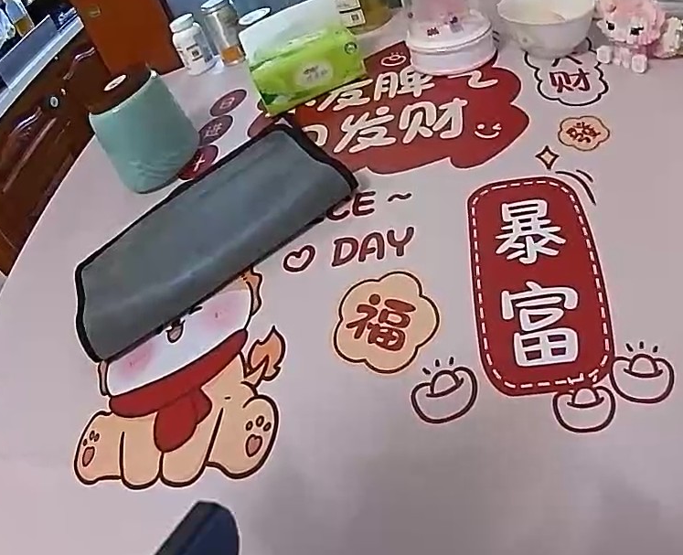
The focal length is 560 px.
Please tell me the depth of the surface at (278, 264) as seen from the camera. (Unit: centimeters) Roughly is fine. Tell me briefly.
About 50 centimetres.
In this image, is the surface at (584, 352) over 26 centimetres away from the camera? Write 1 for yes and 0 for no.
1
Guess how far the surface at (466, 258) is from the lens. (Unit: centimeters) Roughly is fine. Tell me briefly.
It's about 43 centimetres away.
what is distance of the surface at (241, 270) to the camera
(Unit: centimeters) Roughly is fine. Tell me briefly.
About 51 centimetres from the camera.
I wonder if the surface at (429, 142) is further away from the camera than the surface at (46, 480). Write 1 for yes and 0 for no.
1
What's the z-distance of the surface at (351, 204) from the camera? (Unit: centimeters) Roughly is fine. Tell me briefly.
It's roughly 52 centimetres from the lens.
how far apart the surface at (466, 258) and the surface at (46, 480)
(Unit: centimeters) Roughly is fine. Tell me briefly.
approx 43 centimetres
